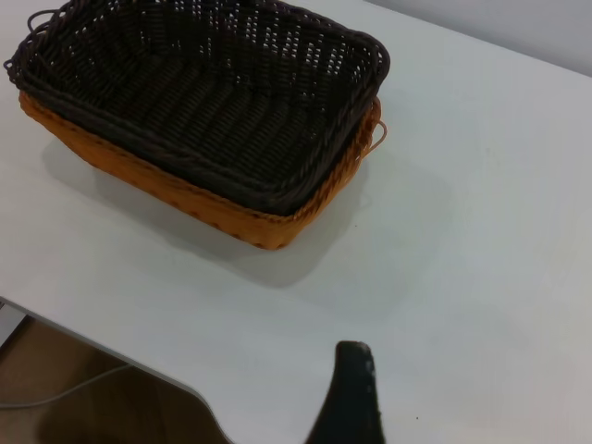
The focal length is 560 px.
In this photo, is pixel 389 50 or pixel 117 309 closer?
pixel 117 309

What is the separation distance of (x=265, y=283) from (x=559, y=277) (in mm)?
288

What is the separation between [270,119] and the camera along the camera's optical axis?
60.8 centimetres

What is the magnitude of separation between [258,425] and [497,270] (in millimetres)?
275

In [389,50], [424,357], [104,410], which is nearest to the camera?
[424,357]

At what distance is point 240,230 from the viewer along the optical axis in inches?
19.99

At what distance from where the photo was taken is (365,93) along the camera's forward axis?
18.86 inches

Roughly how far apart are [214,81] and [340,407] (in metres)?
0.58

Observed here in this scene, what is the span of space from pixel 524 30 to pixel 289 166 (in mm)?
407

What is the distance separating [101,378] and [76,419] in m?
0.10

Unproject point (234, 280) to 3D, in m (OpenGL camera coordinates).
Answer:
(-0.054, -0.051, -0.536)

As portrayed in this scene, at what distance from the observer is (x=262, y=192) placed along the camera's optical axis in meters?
0.42

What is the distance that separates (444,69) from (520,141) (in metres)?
0.14

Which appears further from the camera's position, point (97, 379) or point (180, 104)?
point (97, 379)

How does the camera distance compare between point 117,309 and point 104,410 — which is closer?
point 117,309

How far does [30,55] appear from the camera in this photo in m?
0.52

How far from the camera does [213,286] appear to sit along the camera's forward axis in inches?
20.94

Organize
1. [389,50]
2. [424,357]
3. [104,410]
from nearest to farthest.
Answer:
[424,357] < [389,50] < [104,410]

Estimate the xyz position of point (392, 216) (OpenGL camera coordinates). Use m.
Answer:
(0.106, 0.011, -0.587)

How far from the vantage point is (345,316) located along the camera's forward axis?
521 millimetres

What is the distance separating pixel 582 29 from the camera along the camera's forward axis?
2.351ft

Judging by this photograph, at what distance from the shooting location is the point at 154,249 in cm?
55.1

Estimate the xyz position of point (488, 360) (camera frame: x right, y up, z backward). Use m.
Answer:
(0.176, -0.119, -0.505)
